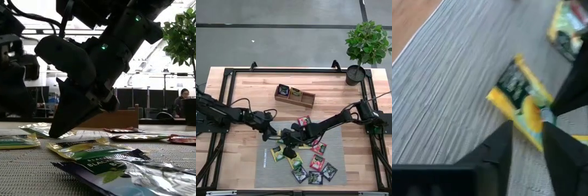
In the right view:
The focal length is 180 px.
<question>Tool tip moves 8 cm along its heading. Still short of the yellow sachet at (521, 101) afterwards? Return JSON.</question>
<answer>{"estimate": false}</answer>
